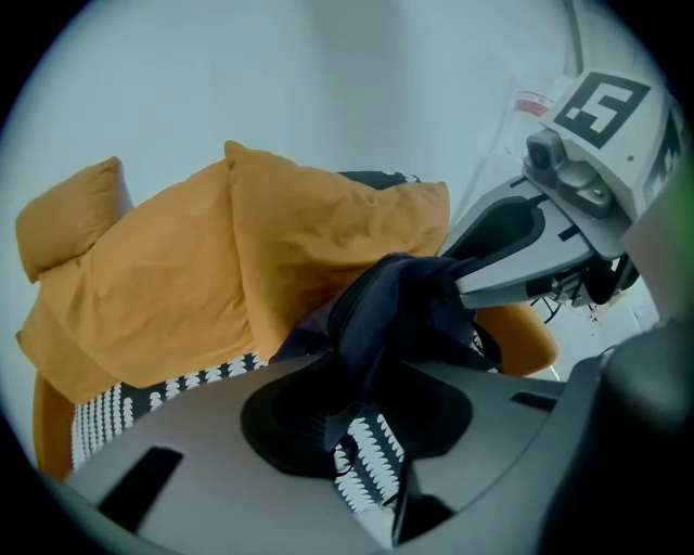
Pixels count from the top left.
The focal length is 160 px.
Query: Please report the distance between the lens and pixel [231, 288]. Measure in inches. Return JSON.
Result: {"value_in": 8.8}
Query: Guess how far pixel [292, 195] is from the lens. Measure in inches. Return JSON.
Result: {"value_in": 7.1}
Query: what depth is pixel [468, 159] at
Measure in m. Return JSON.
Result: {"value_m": 0.524}
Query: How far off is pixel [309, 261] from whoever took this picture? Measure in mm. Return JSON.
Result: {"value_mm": 203}
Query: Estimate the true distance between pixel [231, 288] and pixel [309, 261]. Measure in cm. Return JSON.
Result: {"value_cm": 14.3}
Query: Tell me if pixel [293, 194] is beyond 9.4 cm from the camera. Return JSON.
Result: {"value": true}
